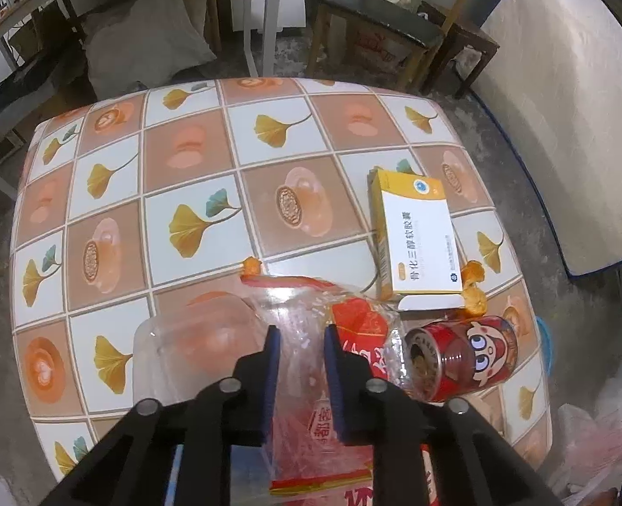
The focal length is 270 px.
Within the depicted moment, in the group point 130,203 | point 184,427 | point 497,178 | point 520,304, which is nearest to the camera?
point 184,427

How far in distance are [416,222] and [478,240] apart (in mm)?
107

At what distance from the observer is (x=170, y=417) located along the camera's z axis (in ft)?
0.197

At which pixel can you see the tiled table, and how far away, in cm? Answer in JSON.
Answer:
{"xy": [165, 149], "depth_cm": 24.1}

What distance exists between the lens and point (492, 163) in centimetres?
102.8

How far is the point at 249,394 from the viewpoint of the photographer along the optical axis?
0.072m

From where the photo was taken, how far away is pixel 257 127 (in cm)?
26.5

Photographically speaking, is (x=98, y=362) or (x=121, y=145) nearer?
(x=98, y=362)

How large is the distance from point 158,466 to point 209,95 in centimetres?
35.1

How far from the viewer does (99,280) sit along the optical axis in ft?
0.619

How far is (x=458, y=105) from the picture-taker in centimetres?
113.0

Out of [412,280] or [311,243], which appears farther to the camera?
[311,243]

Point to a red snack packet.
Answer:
(359, 325)

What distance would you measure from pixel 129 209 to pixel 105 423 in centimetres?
20.1

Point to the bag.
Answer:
(292, 299)

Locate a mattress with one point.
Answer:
(561, 105)

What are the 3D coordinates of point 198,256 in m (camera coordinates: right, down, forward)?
(-0.093, 0.002, 0.212)

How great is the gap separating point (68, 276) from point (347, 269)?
26.8 cm

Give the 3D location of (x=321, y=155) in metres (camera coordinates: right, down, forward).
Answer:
(0.011, -0.099, 0.264)

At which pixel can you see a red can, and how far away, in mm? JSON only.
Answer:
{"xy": [460, 356], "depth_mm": 155}

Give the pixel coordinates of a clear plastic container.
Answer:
(192, 348)

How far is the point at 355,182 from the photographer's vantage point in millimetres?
259

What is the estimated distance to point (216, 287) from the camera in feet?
0.677
